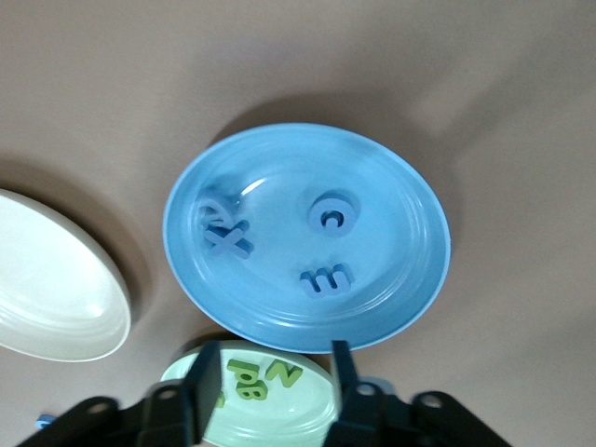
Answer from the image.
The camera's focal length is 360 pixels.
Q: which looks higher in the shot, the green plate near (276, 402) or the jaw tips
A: The jaw tips.
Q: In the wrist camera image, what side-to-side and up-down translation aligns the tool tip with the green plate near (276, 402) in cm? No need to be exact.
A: 1 cm to the left and 16 cm down.
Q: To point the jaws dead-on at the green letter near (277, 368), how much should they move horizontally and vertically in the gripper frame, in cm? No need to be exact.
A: 1 cm to the left and 10 cm down.
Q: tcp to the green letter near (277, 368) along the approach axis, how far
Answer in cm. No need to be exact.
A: 17 cm.
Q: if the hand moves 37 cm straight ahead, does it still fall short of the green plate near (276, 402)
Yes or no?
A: No.
